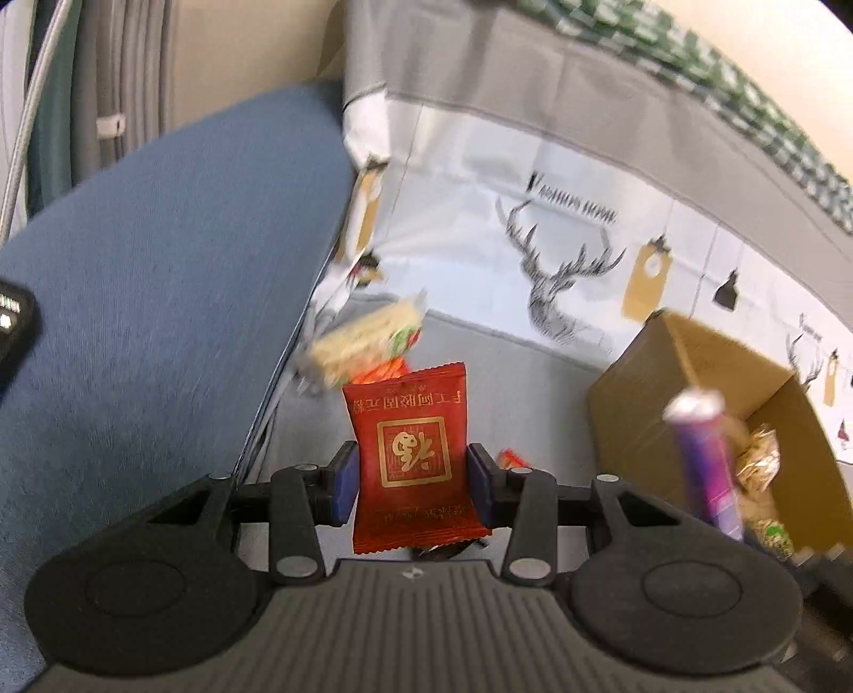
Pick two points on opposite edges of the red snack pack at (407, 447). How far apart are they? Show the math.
Physical size ≈ 6.7 cm
Edges: (397, 378), (422, 546)
Size in pixels = √((422 - 397)² + (546 - 378)²) = 170 px
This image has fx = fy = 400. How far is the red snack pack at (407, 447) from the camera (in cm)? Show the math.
Depth = focal length · physical size / size in pixels = 400 · 6.7 / 170 = 15.8 cm
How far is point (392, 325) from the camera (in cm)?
32.5
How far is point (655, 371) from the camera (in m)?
0.297
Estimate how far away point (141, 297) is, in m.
0.135
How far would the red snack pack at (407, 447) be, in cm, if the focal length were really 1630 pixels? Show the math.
Depth = focal length · physical size / size in pixels = 1630 · 6.7 / 170 = 64.2 cm
